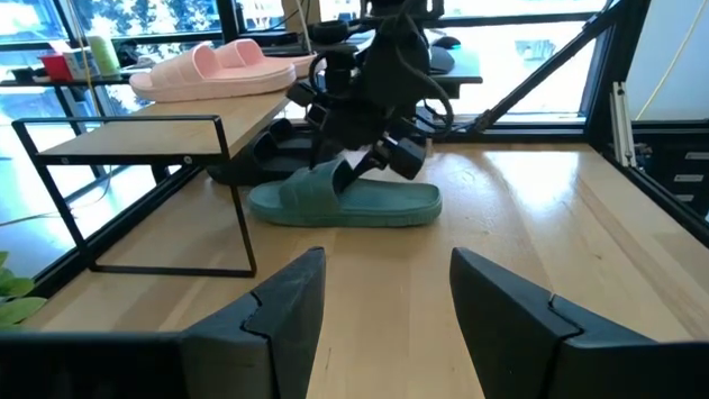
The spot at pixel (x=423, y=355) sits 11.7 inches from the camera.
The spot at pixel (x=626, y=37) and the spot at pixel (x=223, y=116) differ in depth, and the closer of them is the spot at pixel (x=223, y=116).
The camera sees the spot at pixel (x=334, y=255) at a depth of 16.7 inches.
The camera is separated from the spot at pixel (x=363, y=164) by 17.9 inches.
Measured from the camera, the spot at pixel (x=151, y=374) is 1.4 inches away.
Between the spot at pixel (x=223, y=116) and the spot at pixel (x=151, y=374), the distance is 17.2 inches.
